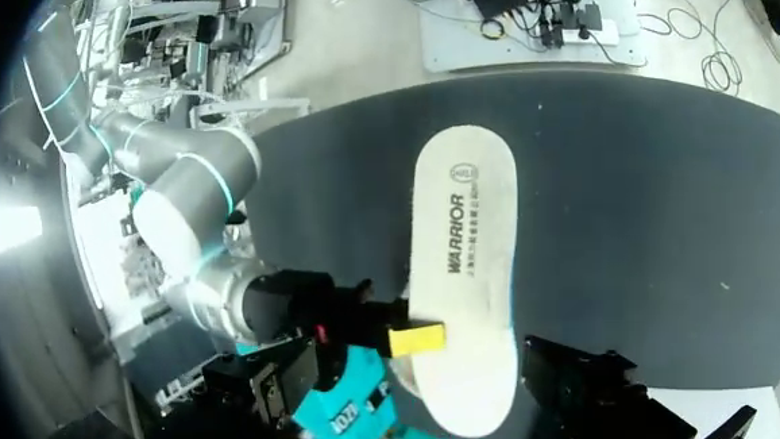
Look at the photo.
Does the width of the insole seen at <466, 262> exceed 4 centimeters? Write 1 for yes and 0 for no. 1
